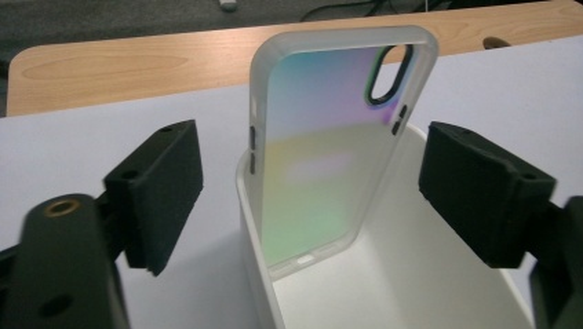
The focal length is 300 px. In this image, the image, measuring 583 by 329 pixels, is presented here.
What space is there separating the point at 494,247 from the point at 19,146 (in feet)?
0.898

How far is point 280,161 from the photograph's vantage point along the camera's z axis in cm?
13.5

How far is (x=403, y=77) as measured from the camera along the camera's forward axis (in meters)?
0.131

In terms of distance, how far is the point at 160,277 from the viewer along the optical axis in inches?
7.14

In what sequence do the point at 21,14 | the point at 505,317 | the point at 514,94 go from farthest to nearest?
1. the point at 21,14
2. the point at 514,94
3. the point at 505,317

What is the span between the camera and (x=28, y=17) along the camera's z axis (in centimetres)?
109.7

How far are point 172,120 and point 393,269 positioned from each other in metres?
0.195

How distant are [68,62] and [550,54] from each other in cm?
54.7

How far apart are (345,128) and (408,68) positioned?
37 mm

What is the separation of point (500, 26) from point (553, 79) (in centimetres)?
12.4

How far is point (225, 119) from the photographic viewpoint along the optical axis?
24.5 cm

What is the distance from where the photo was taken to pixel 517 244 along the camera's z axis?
3.15 inches

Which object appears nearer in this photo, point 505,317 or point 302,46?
point 302,46

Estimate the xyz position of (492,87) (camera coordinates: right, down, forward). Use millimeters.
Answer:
(222, -85, 327)

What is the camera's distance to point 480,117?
0.983 feet

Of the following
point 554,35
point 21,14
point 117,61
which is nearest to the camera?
point 117,61

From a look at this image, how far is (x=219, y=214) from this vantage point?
8.14 inches

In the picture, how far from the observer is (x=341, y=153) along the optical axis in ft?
0.493

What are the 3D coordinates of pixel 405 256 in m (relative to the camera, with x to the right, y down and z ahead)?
(0.069, 0.055, 0.179)

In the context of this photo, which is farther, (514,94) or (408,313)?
(514,94)

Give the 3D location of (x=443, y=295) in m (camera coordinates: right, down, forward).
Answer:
(0.079, 0.068, 0.155)

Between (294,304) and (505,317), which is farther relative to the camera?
(294,304)

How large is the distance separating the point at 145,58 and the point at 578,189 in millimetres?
428
